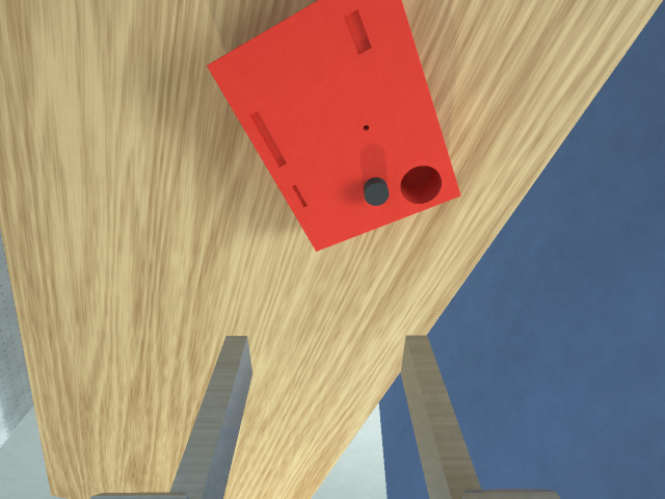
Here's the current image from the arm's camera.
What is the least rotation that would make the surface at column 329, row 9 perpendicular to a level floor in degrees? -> 90
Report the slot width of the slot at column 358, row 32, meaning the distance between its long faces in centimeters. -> 1.0
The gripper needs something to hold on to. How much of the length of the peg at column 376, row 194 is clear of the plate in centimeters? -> 1.4
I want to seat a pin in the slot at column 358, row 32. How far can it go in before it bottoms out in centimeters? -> 0.3
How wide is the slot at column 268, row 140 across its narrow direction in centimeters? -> 0.8
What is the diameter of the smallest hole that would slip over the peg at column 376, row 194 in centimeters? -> 2.1
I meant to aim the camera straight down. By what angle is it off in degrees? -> 33
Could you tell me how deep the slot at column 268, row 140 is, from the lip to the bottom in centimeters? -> 0.3
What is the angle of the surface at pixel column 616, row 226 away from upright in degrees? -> 0
